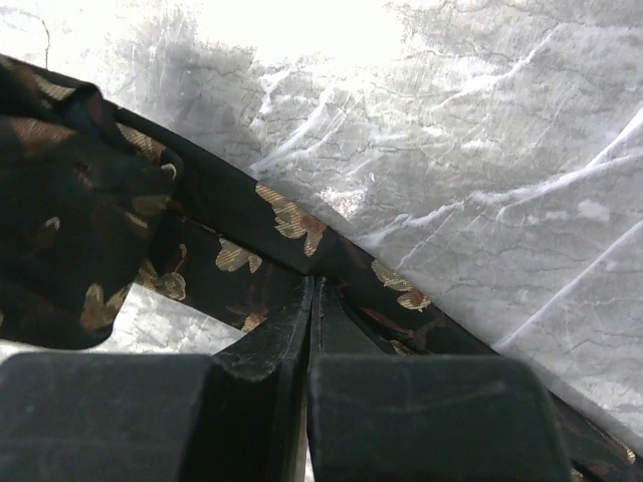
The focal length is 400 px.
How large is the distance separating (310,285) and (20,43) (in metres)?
0.148

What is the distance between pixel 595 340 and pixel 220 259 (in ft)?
0.425

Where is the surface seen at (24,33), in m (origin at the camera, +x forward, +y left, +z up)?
(0.150, 0.117, 0.079)

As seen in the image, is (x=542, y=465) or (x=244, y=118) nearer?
(x=542, y=465)

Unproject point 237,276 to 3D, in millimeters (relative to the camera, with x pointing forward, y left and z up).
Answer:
(142, 33, -14)

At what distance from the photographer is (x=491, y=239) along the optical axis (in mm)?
126

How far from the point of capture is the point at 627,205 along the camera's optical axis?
0.111 metres

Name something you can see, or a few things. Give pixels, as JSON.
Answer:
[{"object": "tie", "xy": [232, 252]}]

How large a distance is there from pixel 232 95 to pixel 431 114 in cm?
6.7

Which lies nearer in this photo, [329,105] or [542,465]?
[542,465]

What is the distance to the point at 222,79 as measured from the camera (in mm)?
133

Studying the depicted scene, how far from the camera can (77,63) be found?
14.8cm

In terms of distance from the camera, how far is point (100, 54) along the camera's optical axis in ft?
0.472

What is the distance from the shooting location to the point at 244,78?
131mm

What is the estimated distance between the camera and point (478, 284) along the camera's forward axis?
5.27 inches

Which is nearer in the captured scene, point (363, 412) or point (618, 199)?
point (363, 412)

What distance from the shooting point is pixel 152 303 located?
18.9 cm

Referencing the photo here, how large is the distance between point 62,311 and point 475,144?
0.130 metres
